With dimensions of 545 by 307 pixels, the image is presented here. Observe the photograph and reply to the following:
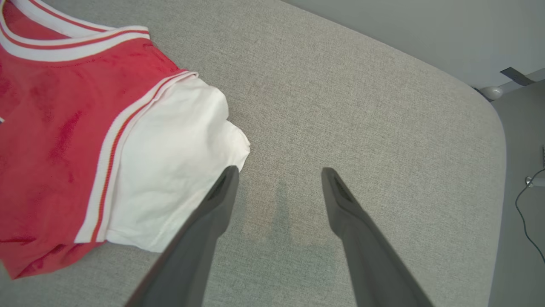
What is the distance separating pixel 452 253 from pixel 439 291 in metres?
0.043

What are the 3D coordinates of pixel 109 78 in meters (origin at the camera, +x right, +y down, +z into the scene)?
(-0.140, -0.064, 0.176)

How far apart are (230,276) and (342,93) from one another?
211mm

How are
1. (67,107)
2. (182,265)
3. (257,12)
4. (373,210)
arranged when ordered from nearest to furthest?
(182,265) < (67,107) < (373,210) < (257,12)

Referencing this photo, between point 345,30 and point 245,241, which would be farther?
point 345,30

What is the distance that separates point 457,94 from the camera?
26.4 cm

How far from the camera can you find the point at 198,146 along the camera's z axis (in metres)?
0.143

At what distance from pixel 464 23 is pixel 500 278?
379 millimetres

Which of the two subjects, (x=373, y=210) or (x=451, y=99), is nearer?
(x=373, y=210)

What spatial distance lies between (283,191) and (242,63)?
13.7 centimetres

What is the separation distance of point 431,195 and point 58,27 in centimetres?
42.0

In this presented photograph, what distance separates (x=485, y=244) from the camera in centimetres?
23.4

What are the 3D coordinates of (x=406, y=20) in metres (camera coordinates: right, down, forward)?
(0.243, -0.236, 0.364)

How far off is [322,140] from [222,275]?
15.4 centimetres

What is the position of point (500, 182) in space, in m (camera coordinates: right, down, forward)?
(0.294, 0.039, 0.254)

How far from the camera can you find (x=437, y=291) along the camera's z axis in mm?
212

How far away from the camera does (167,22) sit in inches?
8.36

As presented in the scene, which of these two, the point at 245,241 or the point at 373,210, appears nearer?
the point at 245,241

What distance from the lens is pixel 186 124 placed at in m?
0.143

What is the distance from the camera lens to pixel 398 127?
0.231 meters

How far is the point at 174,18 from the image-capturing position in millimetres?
215

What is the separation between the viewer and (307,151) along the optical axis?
0.207 m

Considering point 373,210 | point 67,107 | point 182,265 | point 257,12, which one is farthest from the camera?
point 257,12
